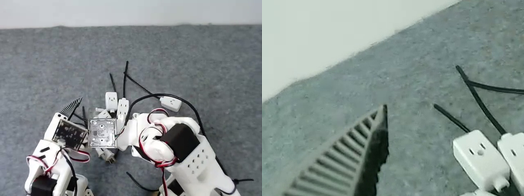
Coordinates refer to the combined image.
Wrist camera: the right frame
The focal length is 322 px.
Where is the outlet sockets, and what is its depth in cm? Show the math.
Position in the image: (480, 158)
Edge pixels: (462, 135), (494, 179)
Apparent span = sqrt((494 - 462)^2 + (179 - 135)^2) = 54 px
True span ≈ 4.7 cm
Distance from the camera = focal length * true span / apparent span = 322 * 4.7 / 54 = 28.0 cm
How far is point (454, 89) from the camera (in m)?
0.377
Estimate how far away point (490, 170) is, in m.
0.263
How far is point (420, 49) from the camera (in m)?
0.459
